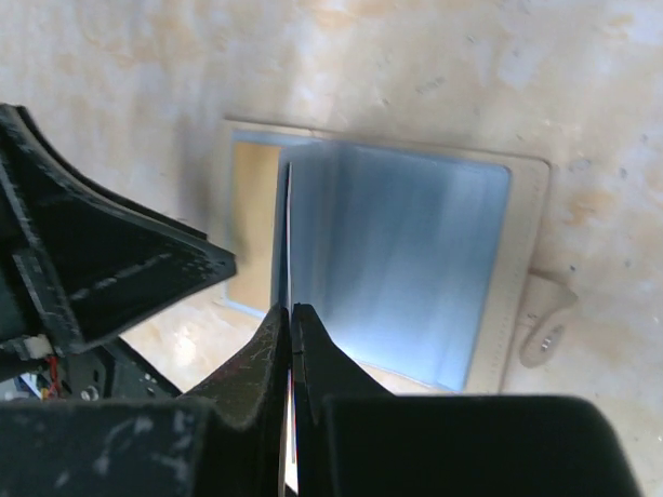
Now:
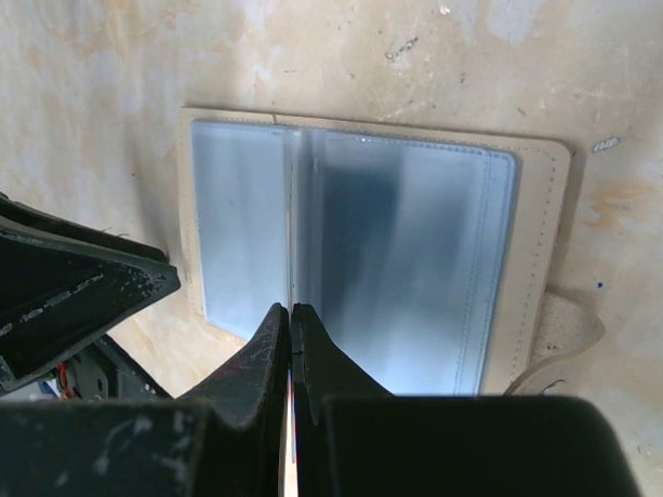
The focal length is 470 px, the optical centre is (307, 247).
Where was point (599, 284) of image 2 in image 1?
[571, 267]
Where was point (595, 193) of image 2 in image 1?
[571, 200]
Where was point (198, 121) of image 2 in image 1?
[238, 131]
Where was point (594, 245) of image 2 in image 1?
[569, 238]
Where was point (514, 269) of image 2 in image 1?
[508, 257]
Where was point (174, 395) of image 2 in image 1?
[176, 386]
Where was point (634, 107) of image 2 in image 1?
[599, 139]
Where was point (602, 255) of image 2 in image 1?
[575, 245]
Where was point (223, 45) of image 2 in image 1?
[270, 69]
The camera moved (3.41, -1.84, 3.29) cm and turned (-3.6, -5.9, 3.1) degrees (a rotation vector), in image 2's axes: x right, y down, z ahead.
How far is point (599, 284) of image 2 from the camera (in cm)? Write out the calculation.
Same point in image 1: (571, 267)
Lens distortion: small
Corrected for the turn = (571, 267) rotated by (3.6, 5.9, -3.1) degrees = (639, 221)
Shift in y = 221 - 284 = -63 px
Pixels from centre = 221 - 247 = -26 px
Depth = (focal length * move down - pixels from centre * move ahead) / shift = (470 * (-1.84) - (-26) * 3.29) / (-63) = (-864.8 - (-85.54)) / (-63) = -779.26 / (-63) = 12.4 cm
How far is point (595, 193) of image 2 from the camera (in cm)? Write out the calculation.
Same point in image 1: (571, 200)
Lens distortion: small
Corrected for the turn = (571, 200) rotated by (3.6, 5.9, -3.1) degrees = (638, 149)
Shift in y = 149 - 193 = -44 px
Pixels from centre = 149 - 247 = -98 px
Depth = (focal length * move down - pixels from centre * move ahead) / shift = (470 * (-1.84) - (-98) * 3.29) / (-44) = (-864.8 - (-322.42)) / (-44) = -542.38 / (-44) = 12.3 cm
